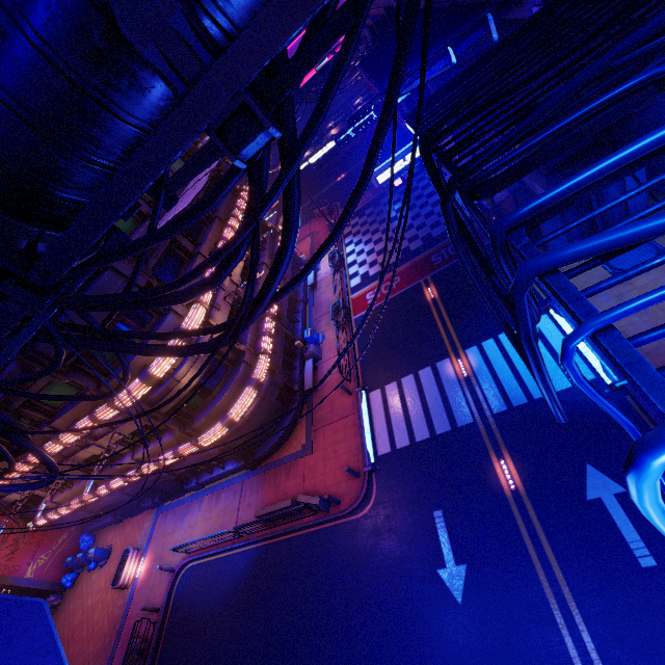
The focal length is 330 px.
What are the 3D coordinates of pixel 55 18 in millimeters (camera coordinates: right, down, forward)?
(-1688, -1916, 2027)

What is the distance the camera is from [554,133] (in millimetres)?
2355

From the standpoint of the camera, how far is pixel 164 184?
3.76m

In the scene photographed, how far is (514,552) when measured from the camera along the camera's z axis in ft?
36.6

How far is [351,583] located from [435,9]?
18968 millimetres

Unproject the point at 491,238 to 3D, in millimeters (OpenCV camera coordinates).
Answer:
(1034, -610, 2156)

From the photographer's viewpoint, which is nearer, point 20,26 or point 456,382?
point 20,26

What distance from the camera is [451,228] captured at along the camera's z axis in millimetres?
3049

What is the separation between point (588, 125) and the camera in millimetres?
2277

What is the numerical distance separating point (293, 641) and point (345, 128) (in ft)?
59.6

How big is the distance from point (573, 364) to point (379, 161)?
43.6 m

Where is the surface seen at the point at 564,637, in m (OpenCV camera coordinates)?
(6.57, 8.63, 9.41)

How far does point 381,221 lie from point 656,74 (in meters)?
29.8

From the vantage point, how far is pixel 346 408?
1928 cm

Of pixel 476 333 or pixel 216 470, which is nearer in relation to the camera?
pixel 476 333

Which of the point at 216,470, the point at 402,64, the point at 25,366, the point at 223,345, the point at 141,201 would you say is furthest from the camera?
the point at 216,470

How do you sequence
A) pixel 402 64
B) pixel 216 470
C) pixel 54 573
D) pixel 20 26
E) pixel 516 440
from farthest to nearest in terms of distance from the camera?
pixel 54 573, pixel 216 470, pixel 516 440, pixel 402 64, pixel 20 26

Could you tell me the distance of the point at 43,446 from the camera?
1789cm

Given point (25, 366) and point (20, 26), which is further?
point (25, 366)

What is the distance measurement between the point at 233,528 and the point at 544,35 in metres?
20.7

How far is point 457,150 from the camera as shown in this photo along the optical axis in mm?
3135

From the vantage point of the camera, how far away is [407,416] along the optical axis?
55.0ft

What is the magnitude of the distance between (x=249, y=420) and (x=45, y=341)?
15086 millimetres
